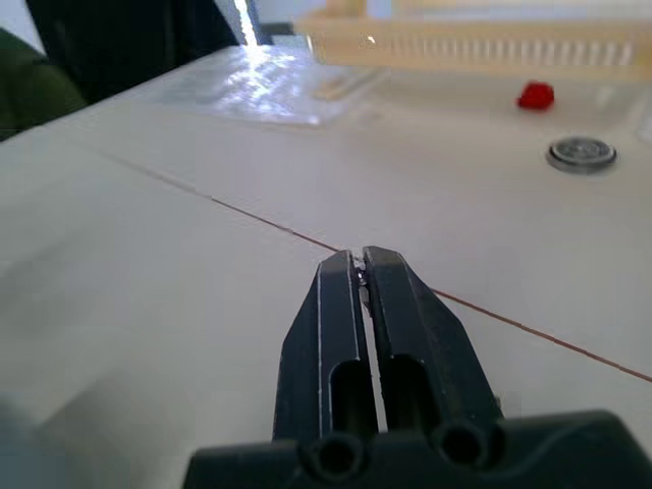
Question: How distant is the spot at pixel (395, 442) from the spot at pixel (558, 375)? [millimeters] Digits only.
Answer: 151

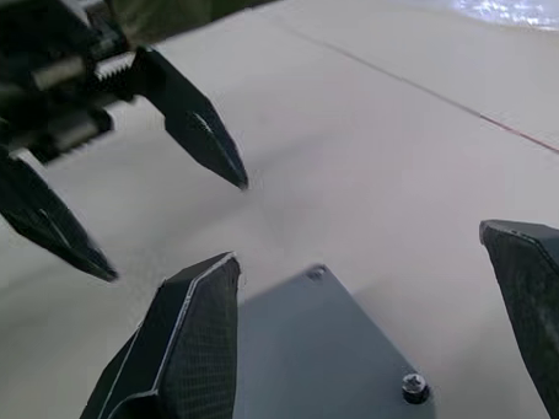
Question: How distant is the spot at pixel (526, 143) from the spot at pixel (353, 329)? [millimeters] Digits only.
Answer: 208

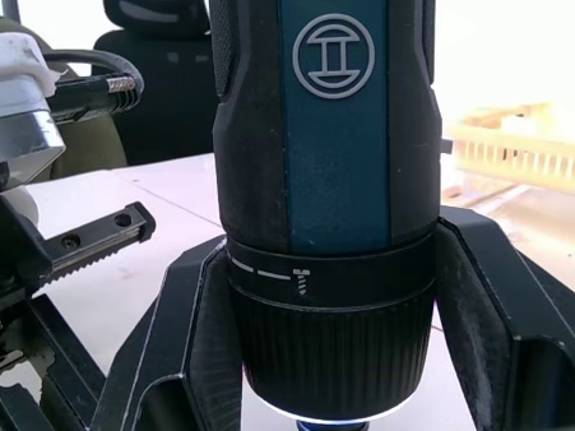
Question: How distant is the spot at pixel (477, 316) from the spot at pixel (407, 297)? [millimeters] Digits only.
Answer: 14

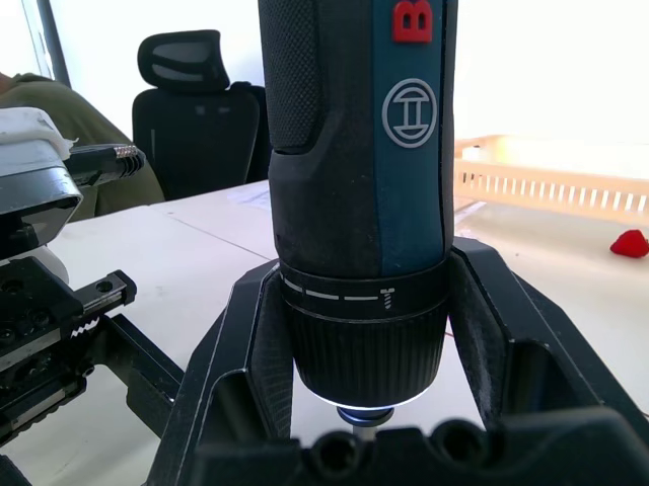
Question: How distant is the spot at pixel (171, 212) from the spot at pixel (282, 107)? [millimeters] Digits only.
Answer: 604

